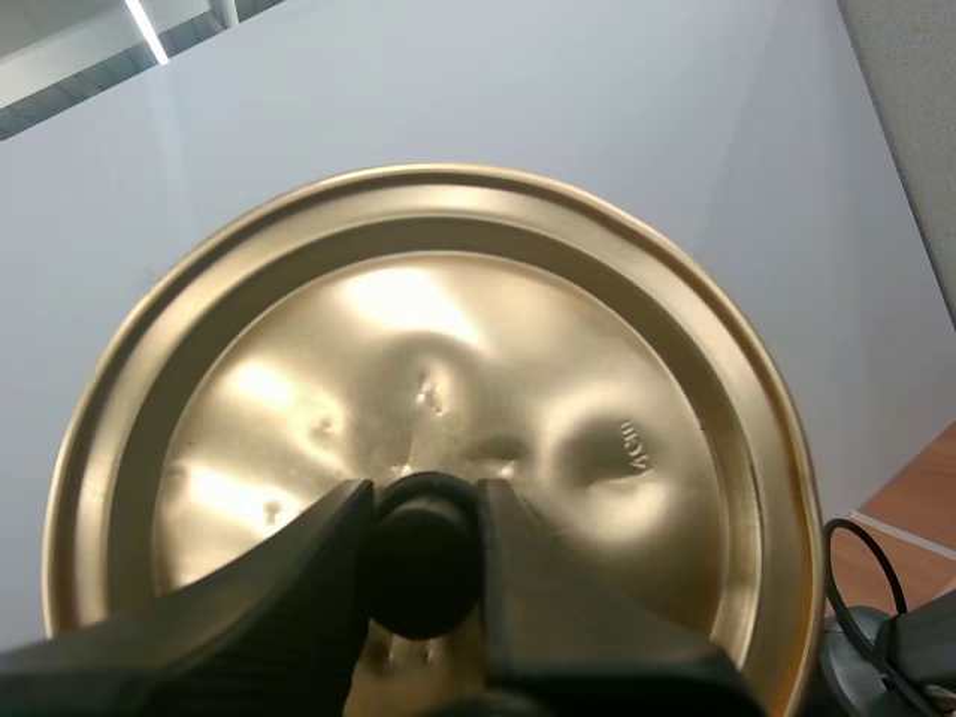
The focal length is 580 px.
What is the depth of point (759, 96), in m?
0.598
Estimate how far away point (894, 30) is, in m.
0.604
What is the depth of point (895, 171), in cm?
67.7
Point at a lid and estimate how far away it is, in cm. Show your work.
Position in the image: (469, 321)
Endpoints: (96, 380), (809, 460)
Apparent span = √((809 − 96)² + (460 − 380)²) = 717 px
True span ≈ 17.2 cm
Depth = focal length × true span / apparent span = 580 × 17.2 / 717 = 13.9 cm
